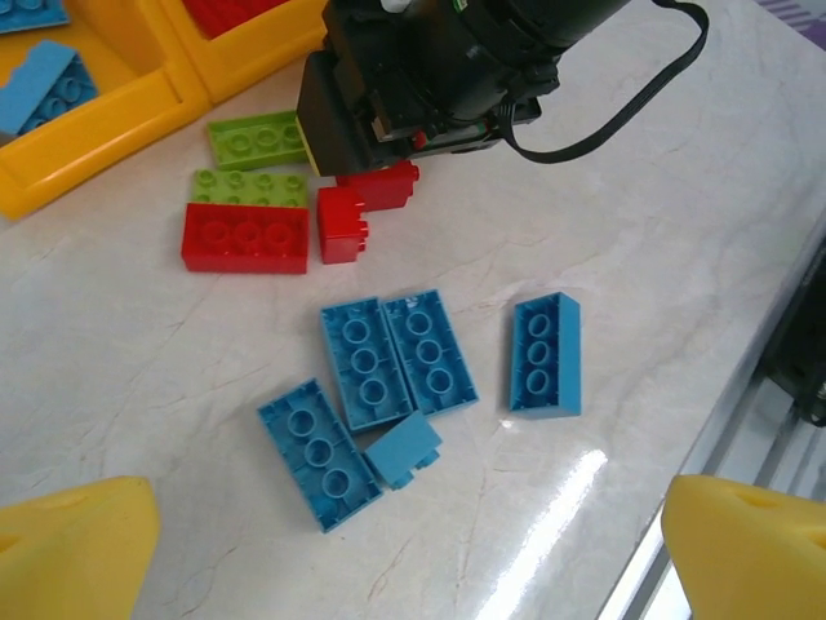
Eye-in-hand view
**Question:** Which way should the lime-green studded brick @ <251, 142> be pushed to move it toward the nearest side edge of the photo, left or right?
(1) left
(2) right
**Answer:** (1)

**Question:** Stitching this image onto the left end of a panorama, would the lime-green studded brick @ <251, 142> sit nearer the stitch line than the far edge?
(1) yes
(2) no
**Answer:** (2)

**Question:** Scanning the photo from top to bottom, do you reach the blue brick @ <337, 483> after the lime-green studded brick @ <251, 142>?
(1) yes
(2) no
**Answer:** (1)

